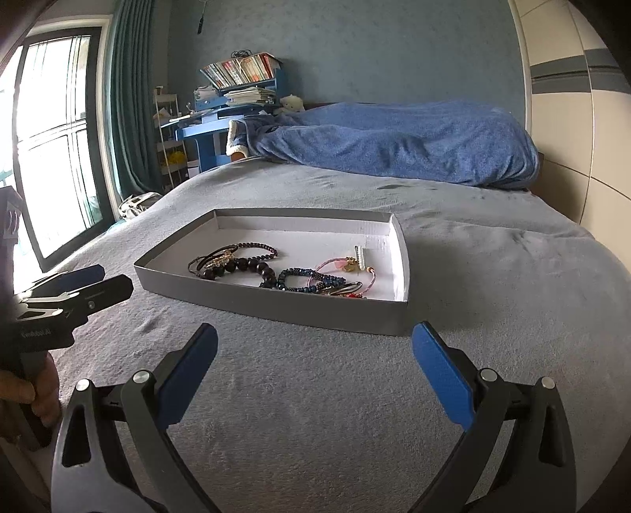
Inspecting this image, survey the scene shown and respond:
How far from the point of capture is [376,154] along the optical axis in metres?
0.869

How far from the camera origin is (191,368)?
0.079 metres

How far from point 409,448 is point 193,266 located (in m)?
0.298

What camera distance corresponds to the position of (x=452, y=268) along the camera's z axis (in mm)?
265

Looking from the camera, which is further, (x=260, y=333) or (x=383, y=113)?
(x=383, y=113)

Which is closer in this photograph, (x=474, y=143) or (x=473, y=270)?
(x=473, y=270)

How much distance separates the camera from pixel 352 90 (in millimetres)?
1425

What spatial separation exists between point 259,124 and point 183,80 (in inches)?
57.34

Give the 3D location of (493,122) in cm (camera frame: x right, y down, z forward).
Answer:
(73.2, -55.0, 65.7)

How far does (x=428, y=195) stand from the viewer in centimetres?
55.7

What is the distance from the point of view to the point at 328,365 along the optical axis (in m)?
0.164

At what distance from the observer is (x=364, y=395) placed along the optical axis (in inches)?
5.47

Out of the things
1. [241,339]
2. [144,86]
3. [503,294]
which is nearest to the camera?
[241,339]

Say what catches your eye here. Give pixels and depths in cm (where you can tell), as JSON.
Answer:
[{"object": "black bead necklace", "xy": [252, 266]}, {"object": "rumpled blue blanket", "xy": [394, 142], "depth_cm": 84.4}, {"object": "dark blue beaded bracelet", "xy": [308, 278]}]

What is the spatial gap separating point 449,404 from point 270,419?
10.8 cm

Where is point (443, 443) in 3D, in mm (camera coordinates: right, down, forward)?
(78, 110, 98)

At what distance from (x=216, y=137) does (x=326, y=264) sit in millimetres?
2072

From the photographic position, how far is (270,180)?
71.9cm
